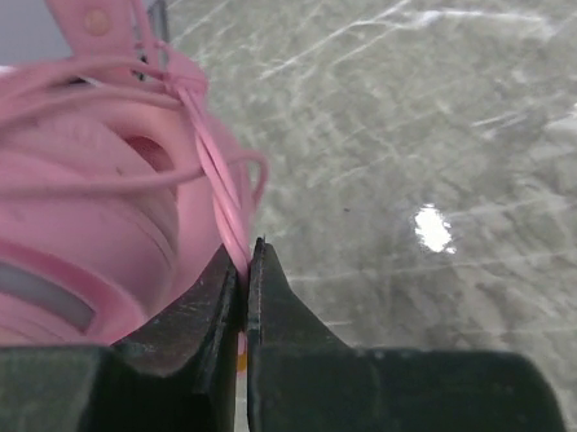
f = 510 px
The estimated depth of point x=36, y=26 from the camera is 69cm.
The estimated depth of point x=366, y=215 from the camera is 33cm.
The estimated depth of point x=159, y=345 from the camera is 8cm.
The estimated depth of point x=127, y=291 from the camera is 14cm.
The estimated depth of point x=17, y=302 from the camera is 12cm.
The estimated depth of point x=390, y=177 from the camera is 33cm.
